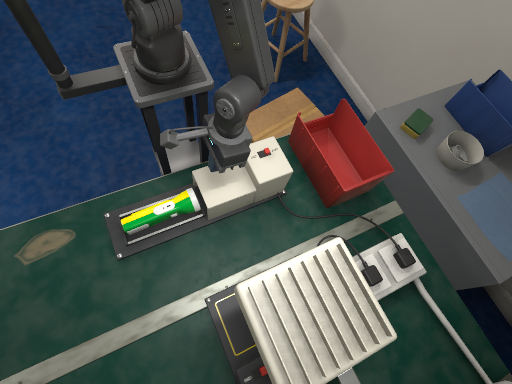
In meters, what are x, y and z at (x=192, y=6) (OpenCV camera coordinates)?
(-0.456, -1.331, 2.144)

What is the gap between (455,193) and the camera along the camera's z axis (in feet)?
3.017

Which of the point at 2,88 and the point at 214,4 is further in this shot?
the point at 2,88

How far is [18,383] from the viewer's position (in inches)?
22.10

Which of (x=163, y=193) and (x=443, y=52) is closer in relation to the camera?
(x=163, y=193)

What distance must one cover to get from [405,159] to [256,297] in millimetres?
794

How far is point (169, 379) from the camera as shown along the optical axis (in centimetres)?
59.5

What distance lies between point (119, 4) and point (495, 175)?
7.799 ft

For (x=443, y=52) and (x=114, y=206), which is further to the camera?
(x=443, y=52)

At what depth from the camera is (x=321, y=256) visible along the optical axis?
418 millimetres

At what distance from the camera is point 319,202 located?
80.0 centimetres

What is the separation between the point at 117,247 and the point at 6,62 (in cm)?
179.0

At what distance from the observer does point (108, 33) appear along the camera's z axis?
1.935 metres

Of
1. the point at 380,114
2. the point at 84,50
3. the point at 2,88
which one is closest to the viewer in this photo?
the point at 380,114

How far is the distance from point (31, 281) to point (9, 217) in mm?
1020

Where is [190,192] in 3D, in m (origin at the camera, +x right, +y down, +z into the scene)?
(-0.152, 0.001, 0.694)

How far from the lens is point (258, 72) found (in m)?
0.441

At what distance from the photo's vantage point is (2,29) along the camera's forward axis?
1.834 m

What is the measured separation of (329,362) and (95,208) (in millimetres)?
612

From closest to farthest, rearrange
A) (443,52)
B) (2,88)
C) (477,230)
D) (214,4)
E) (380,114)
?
(214,4) < (477,230) < (380,114) < (443,52) < (2,88)

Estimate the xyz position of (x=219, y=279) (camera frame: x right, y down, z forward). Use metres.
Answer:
(-0.084, 0.201, 0.686)

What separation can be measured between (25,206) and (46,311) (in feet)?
3.493

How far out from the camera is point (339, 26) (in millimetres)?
1880
